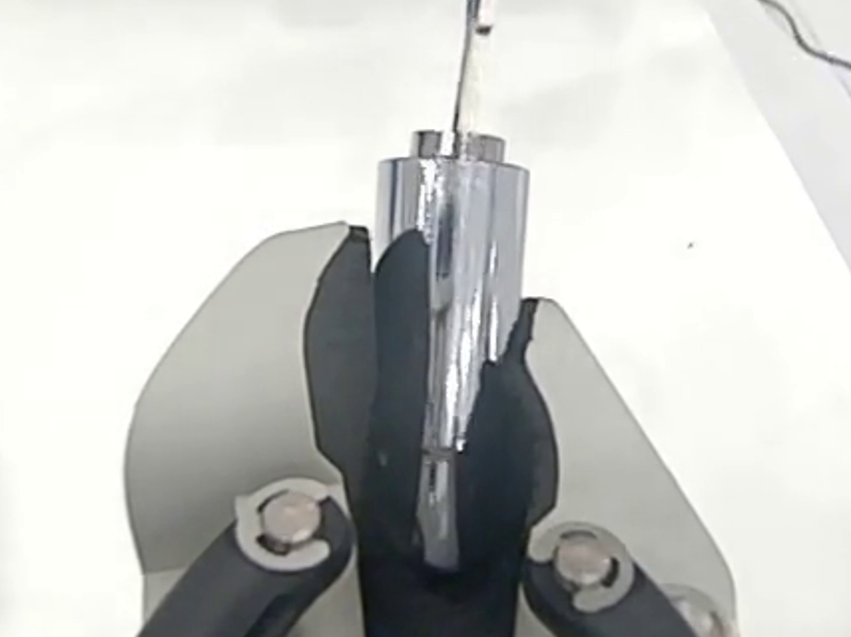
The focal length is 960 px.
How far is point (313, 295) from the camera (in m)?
0.110
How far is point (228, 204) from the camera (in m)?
0.470
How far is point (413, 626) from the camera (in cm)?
11.0
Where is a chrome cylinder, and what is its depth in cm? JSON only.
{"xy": [459, 198], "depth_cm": 11.7}
